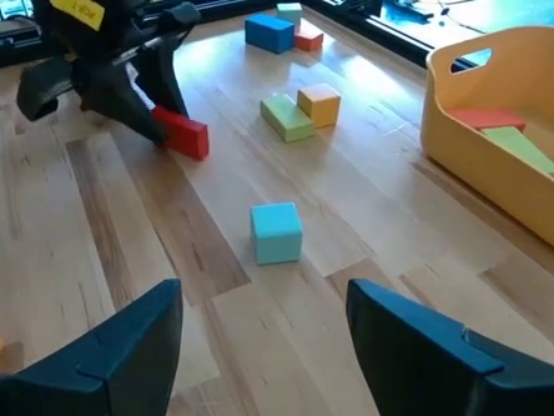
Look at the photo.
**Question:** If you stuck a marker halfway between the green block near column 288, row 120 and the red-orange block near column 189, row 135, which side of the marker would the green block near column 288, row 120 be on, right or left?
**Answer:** right

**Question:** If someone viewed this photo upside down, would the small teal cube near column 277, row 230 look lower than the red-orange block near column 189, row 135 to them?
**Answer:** no

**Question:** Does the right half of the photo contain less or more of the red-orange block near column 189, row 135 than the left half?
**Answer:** less

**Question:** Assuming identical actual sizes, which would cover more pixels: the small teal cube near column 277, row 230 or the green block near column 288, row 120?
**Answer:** the small teal cube

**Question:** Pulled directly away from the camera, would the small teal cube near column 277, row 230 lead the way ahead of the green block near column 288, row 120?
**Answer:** no

